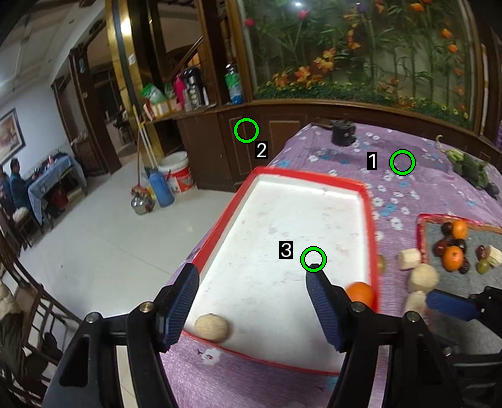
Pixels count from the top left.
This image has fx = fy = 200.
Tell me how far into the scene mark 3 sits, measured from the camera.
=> 23.4 cm.
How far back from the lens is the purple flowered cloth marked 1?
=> 40.4 cm.
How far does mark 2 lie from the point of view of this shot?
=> 146.6 cm.
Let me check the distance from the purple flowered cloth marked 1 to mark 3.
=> 39.7 cm.
